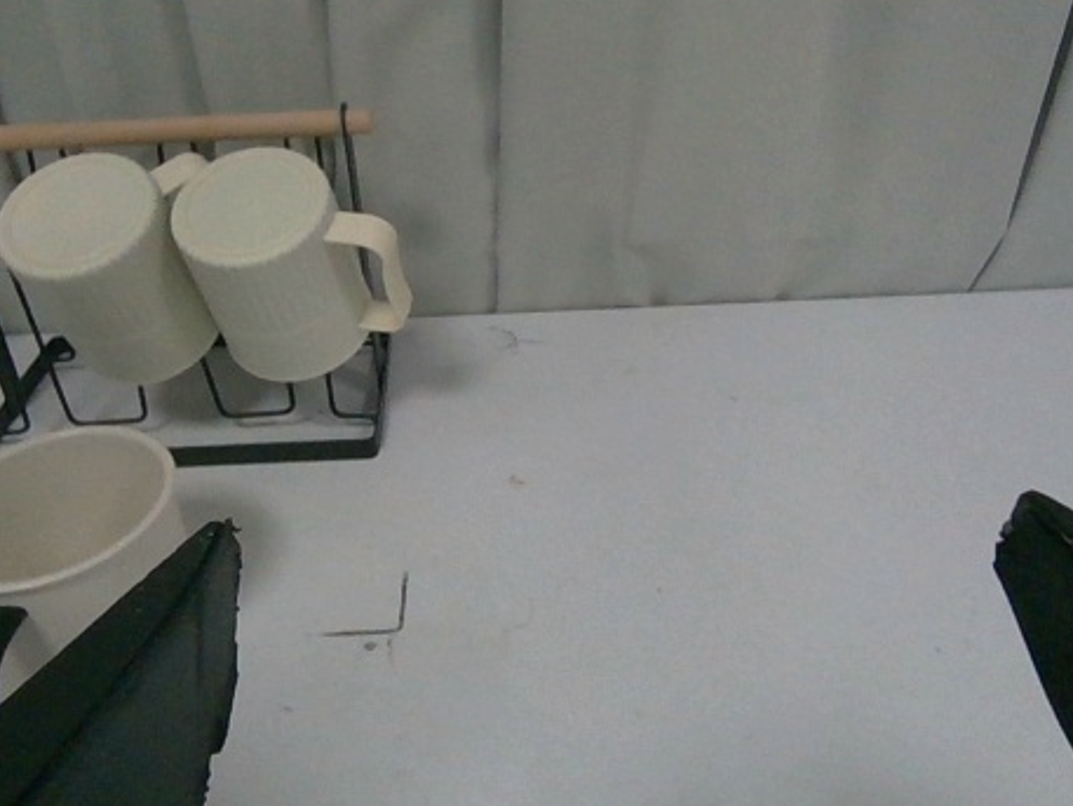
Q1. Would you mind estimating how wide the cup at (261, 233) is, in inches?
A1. It's about 3 inches across.

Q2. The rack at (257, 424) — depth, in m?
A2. 0.53 meters or so.

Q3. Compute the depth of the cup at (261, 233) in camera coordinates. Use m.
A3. About 0.42 meters.

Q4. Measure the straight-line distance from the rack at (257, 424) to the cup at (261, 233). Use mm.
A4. About 156 millimeters, straight-line.

